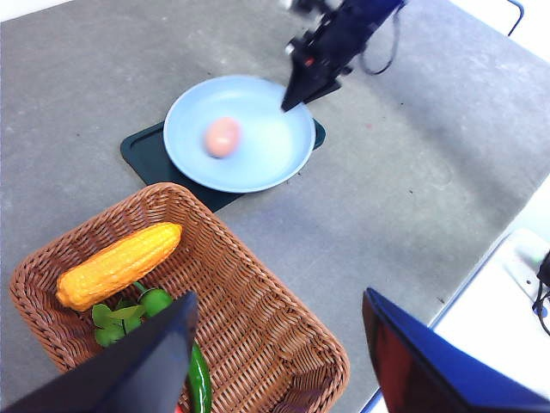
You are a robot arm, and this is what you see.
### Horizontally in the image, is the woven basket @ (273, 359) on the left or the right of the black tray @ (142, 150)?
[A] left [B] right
[B] right

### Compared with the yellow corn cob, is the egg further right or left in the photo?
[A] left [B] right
[B] right

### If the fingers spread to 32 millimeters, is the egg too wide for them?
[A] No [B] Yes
[B] Yes

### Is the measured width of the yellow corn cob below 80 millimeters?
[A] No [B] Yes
[B] Yes

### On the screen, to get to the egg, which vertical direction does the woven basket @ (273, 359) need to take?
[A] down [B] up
[B] up

